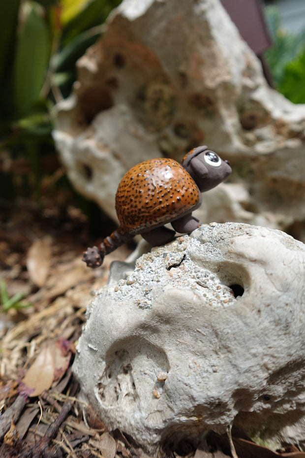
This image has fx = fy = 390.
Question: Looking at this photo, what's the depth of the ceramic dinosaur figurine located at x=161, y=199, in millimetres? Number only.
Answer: 211

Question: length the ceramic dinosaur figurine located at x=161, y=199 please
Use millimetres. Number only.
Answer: 96

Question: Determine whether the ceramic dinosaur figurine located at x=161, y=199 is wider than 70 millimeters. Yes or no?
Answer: No.

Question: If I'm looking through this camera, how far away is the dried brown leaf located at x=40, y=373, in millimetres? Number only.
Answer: 249

